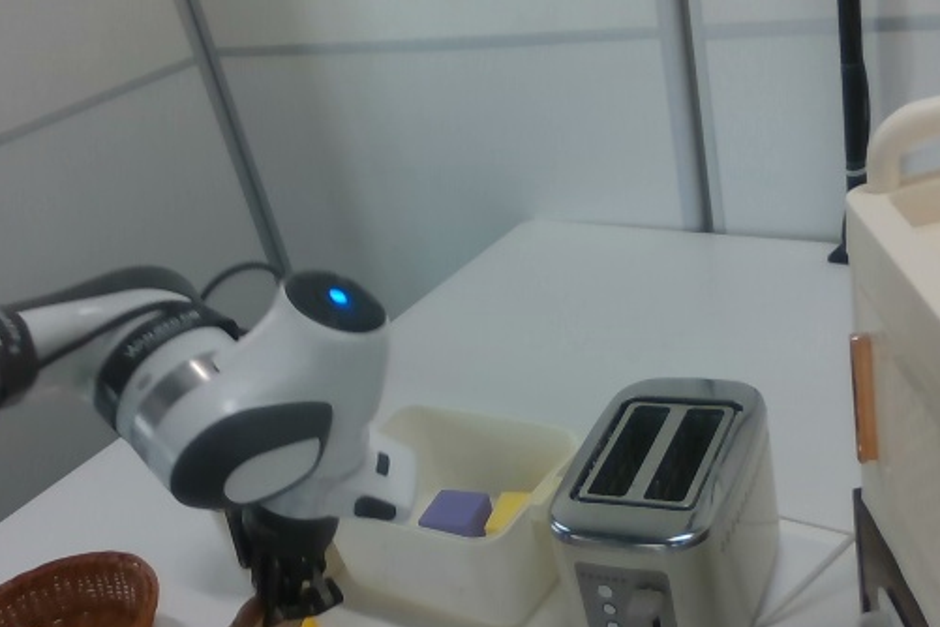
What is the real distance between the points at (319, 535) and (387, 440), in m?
0.090
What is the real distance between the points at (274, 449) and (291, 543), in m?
0.170
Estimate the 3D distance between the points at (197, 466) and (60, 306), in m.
0.140
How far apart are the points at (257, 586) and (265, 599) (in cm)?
2.4
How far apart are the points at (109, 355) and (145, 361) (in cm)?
2.8
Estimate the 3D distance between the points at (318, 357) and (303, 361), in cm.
1.0
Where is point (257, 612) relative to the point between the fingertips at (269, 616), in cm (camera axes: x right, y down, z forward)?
-0.8, -0.4, -0.7
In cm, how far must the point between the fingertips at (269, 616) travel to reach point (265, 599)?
2.1
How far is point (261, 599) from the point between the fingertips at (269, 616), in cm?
2.5
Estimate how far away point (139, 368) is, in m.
0.714
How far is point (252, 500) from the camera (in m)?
0.736
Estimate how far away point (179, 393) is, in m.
0.701
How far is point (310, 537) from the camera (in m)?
0.866
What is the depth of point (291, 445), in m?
0.721
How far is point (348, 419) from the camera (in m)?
0.772
